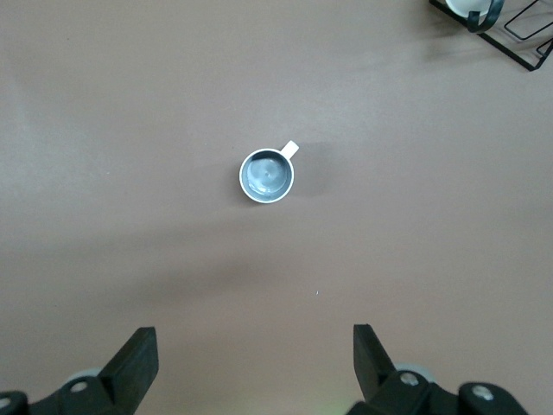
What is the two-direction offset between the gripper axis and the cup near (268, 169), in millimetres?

Shift 3 millimetres left and 80 millimetres up.

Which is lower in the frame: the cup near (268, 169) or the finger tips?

In the frame, the finger tips appear lower than the cup near (268, 169).

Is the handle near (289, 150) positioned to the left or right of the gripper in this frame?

Should be right.

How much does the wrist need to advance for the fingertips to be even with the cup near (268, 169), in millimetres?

Approx. 432 millimetres.

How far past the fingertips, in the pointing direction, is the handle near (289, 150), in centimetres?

About 43.3 centimetres, forward only.

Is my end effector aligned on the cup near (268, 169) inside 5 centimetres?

no

